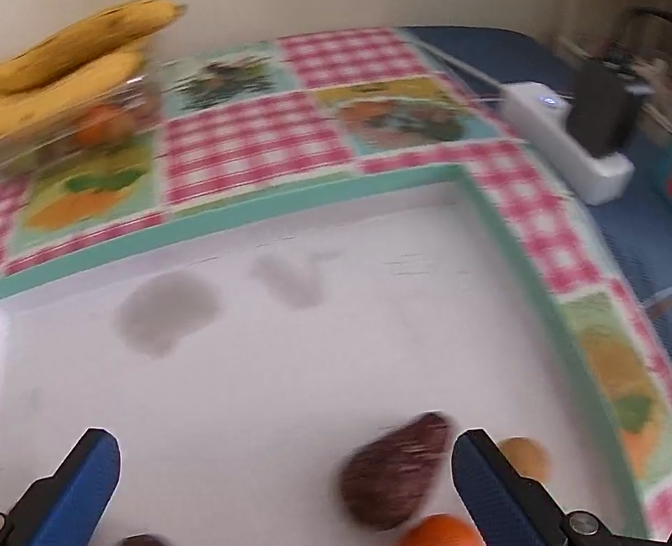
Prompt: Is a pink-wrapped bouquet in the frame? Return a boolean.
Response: False

Prompt: Give a pixel on the white tray, and its distance along the optical axis in centimeters.
Response: column 285, row 338, 20.2 cm

